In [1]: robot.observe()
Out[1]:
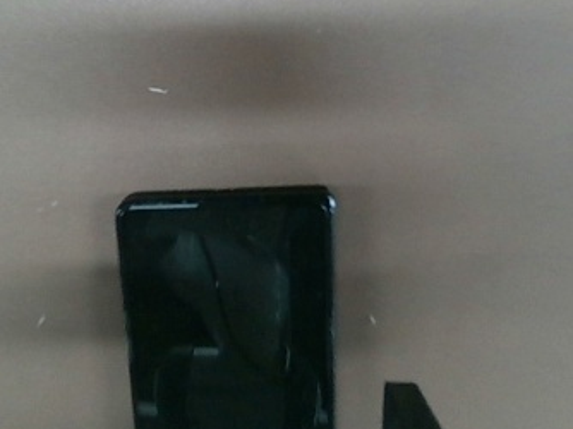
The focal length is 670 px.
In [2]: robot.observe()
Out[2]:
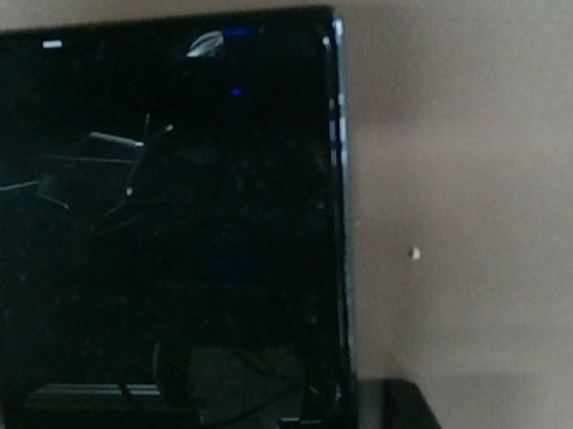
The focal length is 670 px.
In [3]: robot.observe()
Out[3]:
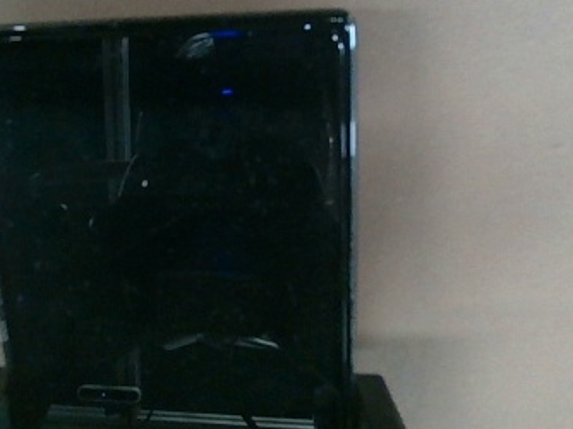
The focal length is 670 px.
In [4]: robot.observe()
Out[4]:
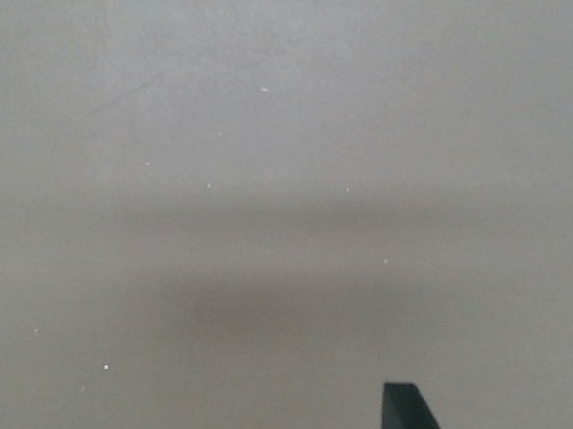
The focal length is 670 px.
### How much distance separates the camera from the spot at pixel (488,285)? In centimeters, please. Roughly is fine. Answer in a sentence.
It's 59 cm away.

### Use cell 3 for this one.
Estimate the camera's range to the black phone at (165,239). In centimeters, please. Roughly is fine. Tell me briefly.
Roughly 12 cm from the viewpoint.

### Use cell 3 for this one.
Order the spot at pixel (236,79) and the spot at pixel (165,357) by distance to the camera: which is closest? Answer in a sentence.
The spot at pixel (236,79) is nearer the lens.

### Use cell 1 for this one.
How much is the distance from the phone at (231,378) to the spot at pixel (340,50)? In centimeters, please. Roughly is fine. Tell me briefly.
11 cm or so.

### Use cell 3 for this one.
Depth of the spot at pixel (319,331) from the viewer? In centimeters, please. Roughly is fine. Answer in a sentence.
It's about 13 cm away.

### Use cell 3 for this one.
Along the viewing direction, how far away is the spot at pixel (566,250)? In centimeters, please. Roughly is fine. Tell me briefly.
15 cm.

